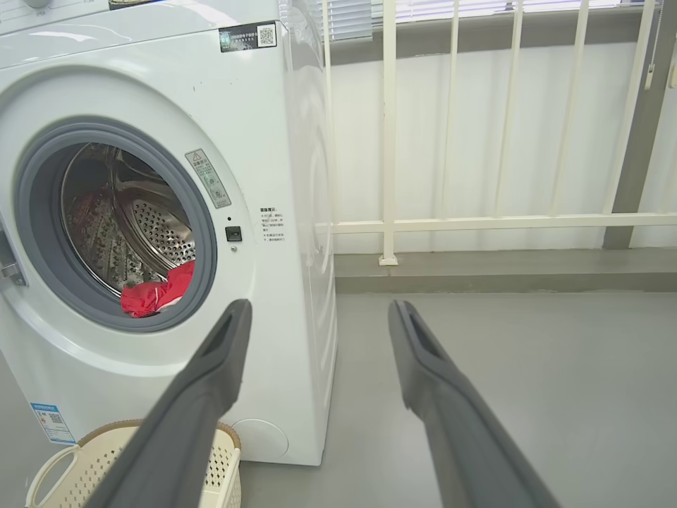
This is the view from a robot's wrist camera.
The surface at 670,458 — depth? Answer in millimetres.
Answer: 639 millimetres
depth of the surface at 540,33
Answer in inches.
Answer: 49.5 inches
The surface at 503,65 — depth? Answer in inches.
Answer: 51.4 inches
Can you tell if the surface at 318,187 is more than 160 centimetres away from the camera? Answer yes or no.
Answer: No
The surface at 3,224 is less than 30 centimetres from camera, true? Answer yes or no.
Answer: No
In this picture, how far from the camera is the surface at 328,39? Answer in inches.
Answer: 49.8 inches
